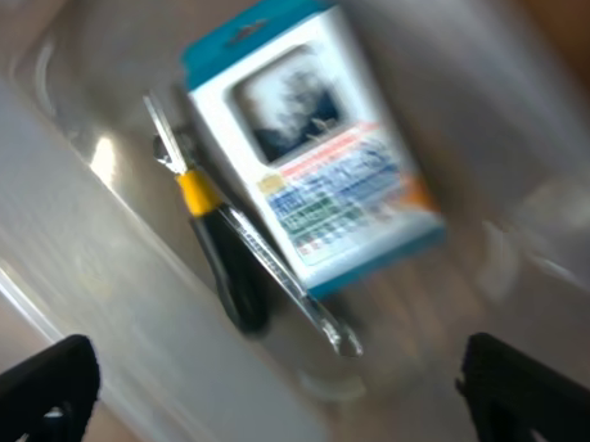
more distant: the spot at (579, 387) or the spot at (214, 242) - The spot at (214, 242).
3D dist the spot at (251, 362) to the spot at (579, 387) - 21.6cm.
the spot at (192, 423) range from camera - 27.3cm.
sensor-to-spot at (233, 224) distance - 24.2cm.
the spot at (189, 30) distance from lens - 22.5cm.
